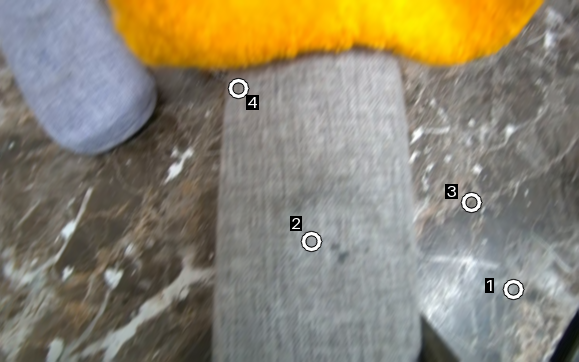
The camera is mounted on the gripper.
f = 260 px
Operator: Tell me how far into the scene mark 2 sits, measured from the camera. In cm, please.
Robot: 7.0 cm
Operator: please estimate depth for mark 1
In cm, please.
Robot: 13.7 cm
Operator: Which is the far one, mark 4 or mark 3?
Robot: mark 3
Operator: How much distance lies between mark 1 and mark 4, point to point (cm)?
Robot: 17.5 cm
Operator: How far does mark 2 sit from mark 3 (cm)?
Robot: 13.7 cm
